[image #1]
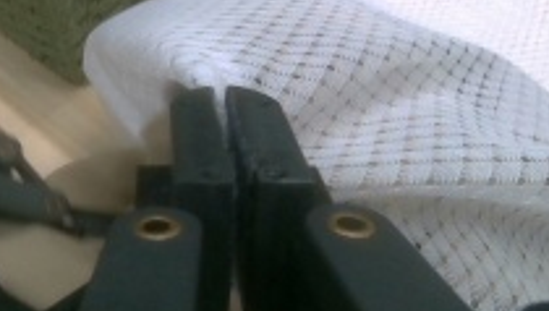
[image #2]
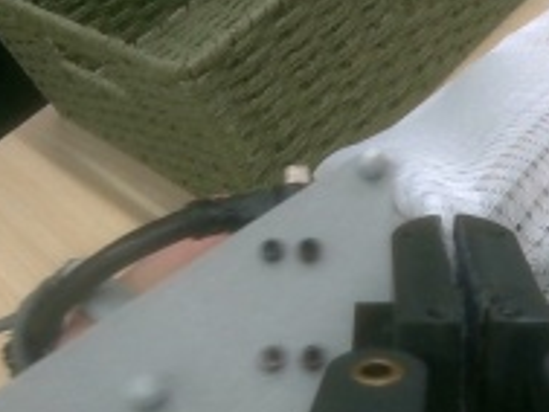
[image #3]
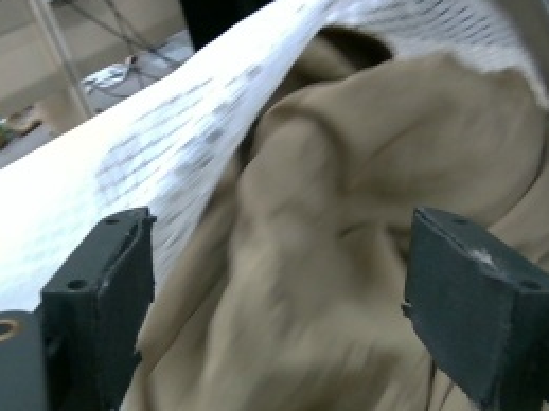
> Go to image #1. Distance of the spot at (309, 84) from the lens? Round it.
around 6 in
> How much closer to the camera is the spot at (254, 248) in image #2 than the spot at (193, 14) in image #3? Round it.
52 in
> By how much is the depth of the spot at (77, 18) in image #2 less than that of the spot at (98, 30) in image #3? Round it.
42 in
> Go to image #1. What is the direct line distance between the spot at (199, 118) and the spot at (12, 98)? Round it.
around 11 in
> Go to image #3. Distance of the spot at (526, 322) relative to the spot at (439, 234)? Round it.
around 1 in
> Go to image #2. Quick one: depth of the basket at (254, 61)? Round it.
around 12 in
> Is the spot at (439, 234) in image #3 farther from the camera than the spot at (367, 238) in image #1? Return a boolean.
true
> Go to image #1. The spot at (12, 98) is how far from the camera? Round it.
around 13 in
